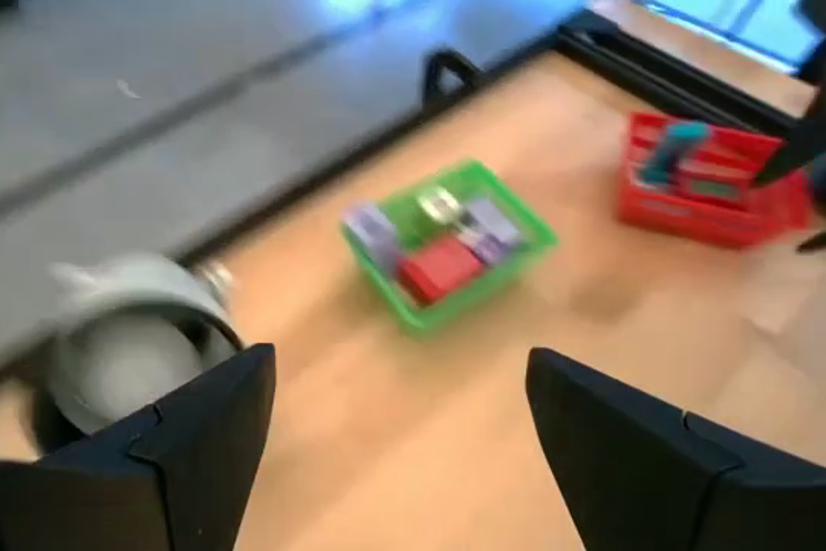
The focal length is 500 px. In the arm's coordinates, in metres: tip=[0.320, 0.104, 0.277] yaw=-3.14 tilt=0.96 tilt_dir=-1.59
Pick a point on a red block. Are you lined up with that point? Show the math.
Red block: at (438, 268)
Where the gripper would land, going straight down: (357, 542)
Error right in the image ~ 0.063 m
Error up in the image ~ 0.189 m
Image right, in the arm's axes = (cos(yaw), sin(yaw)) = (cos(-3.14), sin(-3.14)) = (-1.000, -0.002)
Image up, in the arm's axes = (-sin(yaw), cos(yaw)) = (0.002, -1.000)
Move = error right * image right + error up * image up = 0.063 * (-1.000, -0.002) + 0.189 * (0.002, -1.000) = (-0.063, -0.189) m
Goal = tip + move = (0.320, 0.104) + (-0.063, -0.189) = (0.257, -0.085) m
Distance to move = sqrt((-0.063)**2 + (-0.189)**2) = 0.199 m
Lined up (within 0.02 m)? 0.199 >= 0.02, so no
